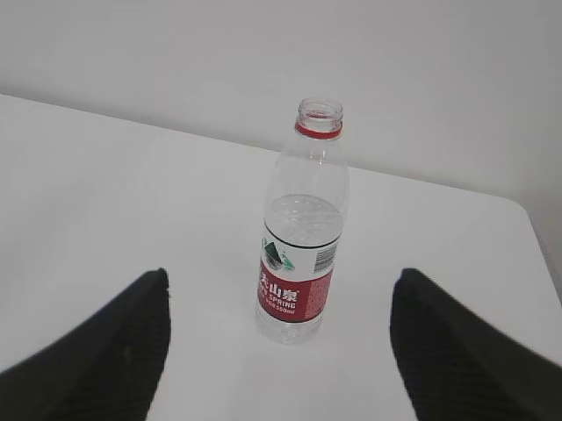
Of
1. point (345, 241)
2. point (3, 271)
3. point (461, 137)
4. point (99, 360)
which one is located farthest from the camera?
point (461, 137)

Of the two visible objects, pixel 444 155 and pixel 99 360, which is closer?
pixel 99 360

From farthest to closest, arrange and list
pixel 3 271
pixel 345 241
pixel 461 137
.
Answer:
pixel 461 137 > pixel 345 241 > pixel 3 271

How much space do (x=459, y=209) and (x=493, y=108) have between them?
0.14 meters

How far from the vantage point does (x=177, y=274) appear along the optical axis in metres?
0.45

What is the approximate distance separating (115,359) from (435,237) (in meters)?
0.50

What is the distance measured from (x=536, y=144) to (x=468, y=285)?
232mm

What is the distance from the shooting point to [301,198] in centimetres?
30.6

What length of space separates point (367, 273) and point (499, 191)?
0.28 m

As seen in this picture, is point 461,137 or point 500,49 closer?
point 500,49

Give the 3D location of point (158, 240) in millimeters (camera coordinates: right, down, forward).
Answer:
(-140, 51, 483)

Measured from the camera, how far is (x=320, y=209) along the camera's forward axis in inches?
12.15

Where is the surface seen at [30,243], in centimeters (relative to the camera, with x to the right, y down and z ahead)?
(-26.8, 5.2, 46.1)

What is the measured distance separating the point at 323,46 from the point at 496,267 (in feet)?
1.13

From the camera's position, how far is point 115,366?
84 millimetres

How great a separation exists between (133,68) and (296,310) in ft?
1.56

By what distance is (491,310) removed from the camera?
447 mm

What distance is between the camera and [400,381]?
37.4 centimetres

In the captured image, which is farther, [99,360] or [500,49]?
[500,49]

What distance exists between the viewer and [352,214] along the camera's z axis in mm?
552

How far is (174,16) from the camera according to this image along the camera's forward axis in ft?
1.94

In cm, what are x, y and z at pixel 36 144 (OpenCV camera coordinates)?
(-34.5, -7.1, 60.8)

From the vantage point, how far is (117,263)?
0.45 m
